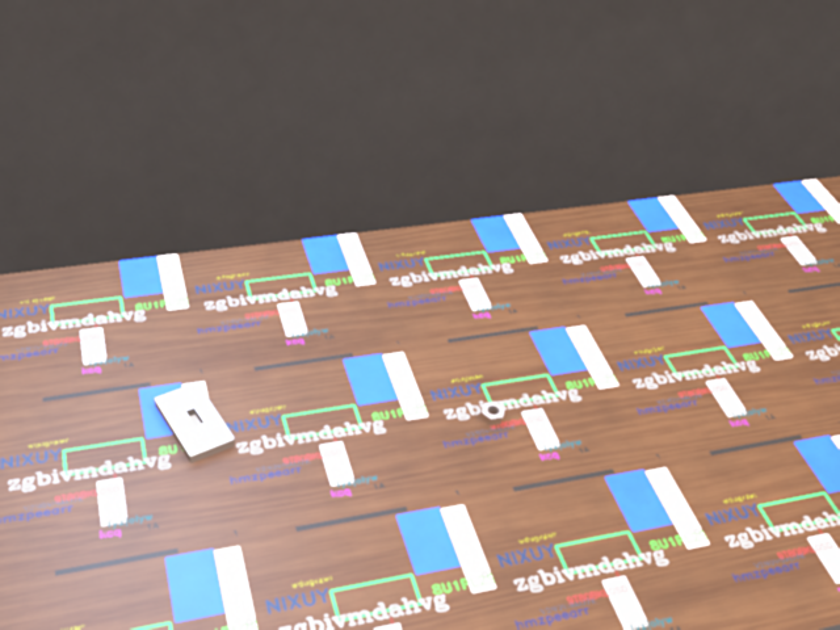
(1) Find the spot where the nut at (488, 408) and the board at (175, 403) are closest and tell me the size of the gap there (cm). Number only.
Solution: 19.0
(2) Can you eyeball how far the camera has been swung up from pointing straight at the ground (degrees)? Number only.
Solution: 48
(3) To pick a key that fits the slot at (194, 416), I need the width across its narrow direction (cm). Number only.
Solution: 0.8
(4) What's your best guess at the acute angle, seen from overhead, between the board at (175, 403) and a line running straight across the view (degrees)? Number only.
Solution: 57
